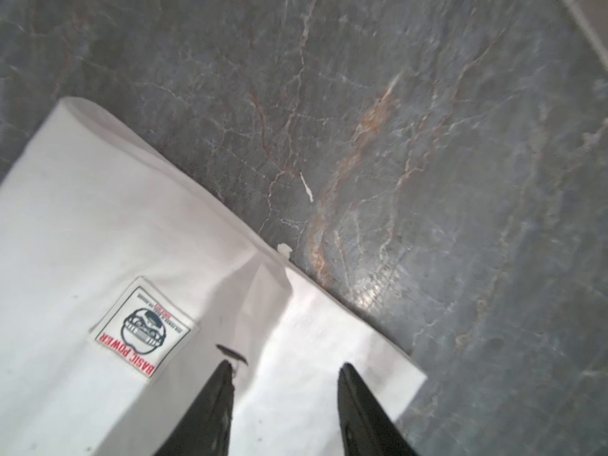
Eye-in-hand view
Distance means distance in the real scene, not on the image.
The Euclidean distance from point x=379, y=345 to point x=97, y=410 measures 6 in.
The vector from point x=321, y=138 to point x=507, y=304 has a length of 6 in.
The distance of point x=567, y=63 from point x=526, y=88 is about 1 in.
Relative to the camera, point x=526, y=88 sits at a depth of 6 in.
